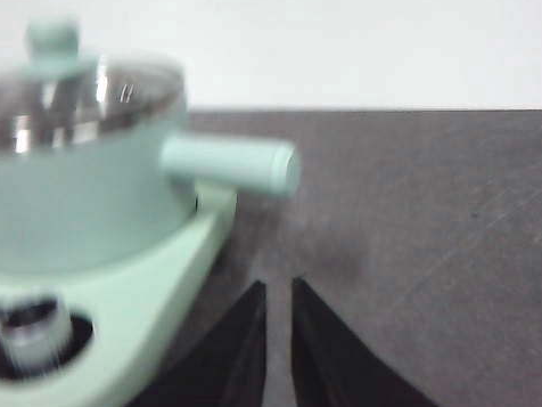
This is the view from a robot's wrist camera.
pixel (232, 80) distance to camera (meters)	0.753
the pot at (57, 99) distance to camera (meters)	0.325
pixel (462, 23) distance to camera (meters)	0.648
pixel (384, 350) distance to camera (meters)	0.320
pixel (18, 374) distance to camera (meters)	0.245
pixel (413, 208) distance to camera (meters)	0.471
